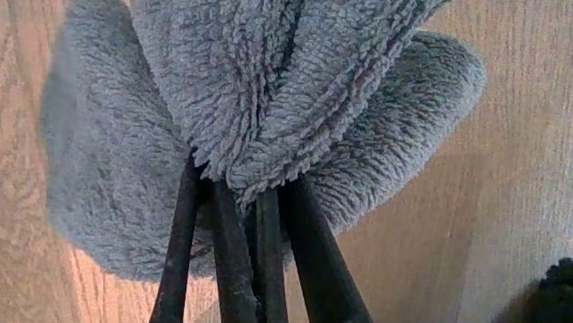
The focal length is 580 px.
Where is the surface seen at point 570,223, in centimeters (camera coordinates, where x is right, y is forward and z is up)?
(23.9, 53.8, -5.4)

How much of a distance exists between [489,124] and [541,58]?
0.061 meters

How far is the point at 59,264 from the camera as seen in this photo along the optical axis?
1.572 feet

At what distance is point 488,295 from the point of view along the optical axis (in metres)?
0.550

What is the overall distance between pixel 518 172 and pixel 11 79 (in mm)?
415

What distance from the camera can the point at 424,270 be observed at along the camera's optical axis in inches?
20.87

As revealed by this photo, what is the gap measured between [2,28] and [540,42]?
1.338 feet

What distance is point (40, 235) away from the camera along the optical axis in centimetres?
46.8

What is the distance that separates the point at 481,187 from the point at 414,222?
61mm

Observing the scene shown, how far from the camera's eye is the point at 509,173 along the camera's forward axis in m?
0.512

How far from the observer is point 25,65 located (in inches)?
16.51

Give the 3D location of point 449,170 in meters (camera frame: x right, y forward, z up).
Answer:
(0.130, 0.503, -0.008)

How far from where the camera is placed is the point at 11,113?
429 millimetres

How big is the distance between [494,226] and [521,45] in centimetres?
15.2

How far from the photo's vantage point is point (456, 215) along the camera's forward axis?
1.698 feet

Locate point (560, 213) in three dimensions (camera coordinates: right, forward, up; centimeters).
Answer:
(22.8, 53.3, -4.5)

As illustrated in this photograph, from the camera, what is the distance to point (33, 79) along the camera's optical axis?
16.65 inches

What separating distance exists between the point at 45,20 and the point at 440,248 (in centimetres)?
37.6
